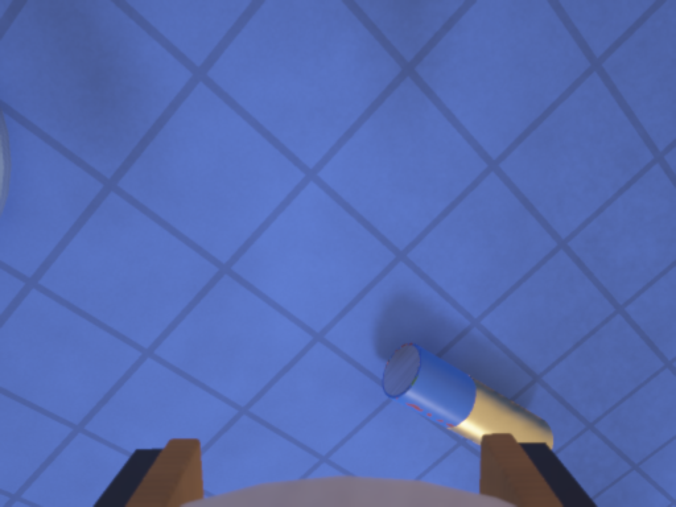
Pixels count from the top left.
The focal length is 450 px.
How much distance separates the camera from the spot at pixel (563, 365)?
7.2 inches
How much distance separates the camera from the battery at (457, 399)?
6.1 inches
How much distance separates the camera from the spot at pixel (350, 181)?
5.6 inches
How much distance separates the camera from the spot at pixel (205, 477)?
7.1 inches
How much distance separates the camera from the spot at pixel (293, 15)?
4.8 inches
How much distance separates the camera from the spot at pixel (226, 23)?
4.7 inches
